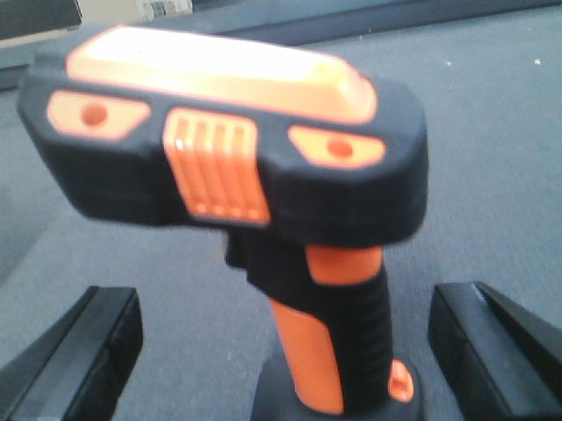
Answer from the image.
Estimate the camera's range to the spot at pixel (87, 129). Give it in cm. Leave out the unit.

10

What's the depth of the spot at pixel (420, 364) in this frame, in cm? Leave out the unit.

22

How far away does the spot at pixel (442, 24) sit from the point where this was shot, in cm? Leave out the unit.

64

